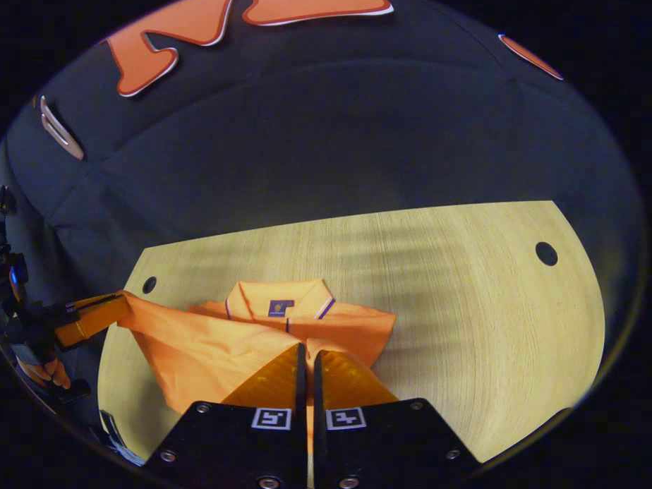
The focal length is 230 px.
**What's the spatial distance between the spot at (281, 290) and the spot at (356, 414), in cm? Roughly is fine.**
around 27 centimetres

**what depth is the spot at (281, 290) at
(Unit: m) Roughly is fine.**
around 0.32 metres

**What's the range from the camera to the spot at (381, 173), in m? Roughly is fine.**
around 0.31 metres

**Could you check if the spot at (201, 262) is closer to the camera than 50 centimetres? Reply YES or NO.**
YES

